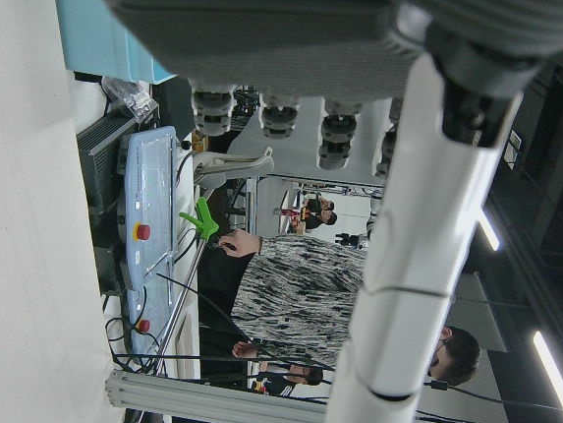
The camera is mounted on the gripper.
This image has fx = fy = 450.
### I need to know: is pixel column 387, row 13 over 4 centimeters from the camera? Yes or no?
yes

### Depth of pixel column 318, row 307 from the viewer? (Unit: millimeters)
1655 millimeters

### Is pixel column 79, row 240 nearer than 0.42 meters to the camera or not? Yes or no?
no

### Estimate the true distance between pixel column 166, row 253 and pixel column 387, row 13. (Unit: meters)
0.970 meters

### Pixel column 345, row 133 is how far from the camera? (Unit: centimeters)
19.5 centimeters

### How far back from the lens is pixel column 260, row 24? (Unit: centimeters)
8.4 centimeters

